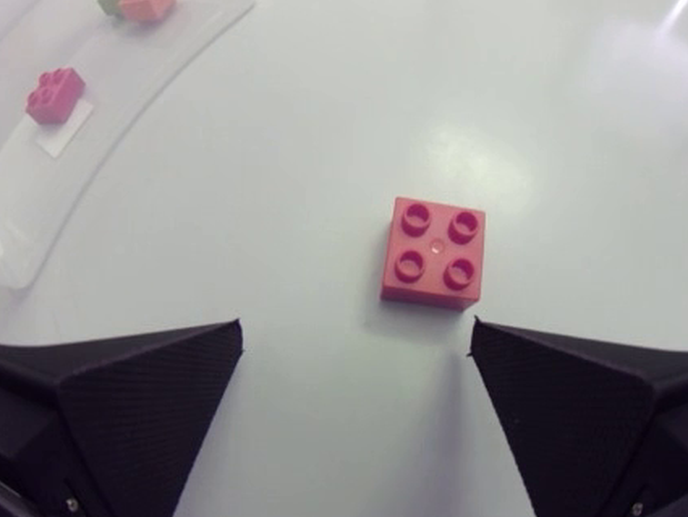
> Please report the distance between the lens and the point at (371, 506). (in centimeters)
Somewhere near 10.7 cm.
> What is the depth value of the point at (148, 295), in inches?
Around 5.3 in.
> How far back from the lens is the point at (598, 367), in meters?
0.051 m.
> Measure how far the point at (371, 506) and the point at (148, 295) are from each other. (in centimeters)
11.7 cm or so.
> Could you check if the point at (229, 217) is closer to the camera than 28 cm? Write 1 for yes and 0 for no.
1
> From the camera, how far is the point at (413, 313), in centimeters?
I'd say 12.7 cm.
